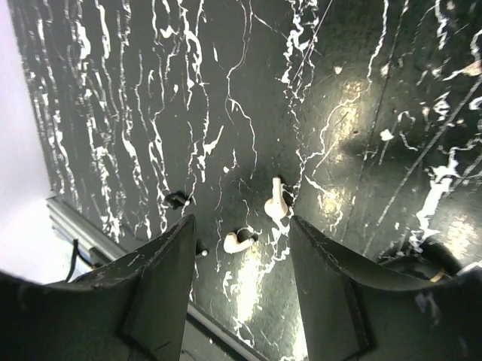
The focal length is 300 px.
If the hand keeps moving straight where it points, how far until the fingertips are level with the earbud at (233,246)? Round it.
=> 2 in ahead.
